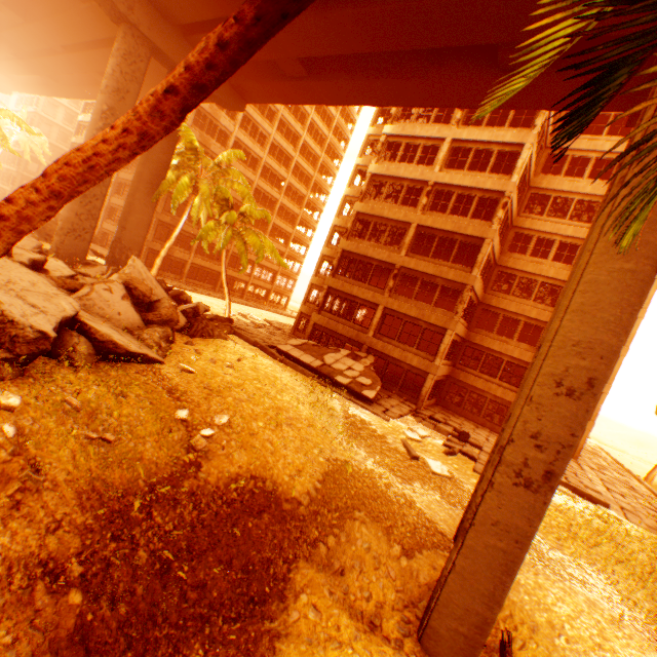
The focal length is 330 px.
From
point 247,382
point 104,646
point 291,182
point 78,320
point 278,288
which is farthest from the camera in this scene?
point 278,288

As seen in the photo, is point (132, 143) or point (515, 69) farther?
point (515, 69)

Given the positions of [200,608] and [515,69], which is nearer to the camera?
[200,608]

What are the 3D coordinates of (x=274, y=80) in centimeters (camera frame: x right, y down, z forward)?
(-332, -1527, 2023)

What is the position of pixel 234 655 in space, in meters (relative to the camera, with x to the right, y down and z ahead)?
(-1.68, 5.84, 5.87)

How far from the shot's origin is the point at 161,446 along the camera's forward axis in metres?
7.18

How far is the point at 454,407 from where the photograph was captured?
24.8m

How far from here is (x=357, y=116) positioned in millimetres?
52531

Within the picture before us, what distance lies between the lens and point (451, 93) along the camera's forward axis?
617 inches

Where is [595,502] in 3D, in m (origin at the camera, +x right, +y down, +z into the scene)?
(13.18, 8.57, 16.19)

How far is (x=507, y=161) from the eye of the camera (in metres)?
22.5

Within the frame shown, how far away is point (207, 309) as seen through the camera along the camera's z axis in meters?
16.3

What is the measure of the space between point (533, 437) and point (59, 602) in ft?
27.2

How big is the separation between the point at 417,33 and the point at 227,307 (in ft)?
58.9

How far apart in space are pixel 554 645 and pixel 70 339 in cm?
1330

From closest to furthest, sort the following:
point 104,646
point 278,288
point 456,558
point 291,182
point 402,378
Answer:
point 104,646 → point 456,558 → point 402,378 → point 291,182 → point 278,288

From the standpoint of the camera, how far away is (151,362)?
929 cm

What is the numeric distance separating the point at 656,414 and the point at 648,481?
5824 mm

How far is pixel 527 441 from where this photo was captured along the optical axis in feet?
21.9

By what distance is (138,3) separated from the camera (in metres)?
17.1

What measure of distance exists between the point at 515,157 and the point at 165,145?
2270cm

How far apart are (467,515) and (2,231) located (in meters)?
9.17

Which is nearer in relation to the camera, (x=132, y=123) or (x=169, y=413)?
(x=132, y=123)
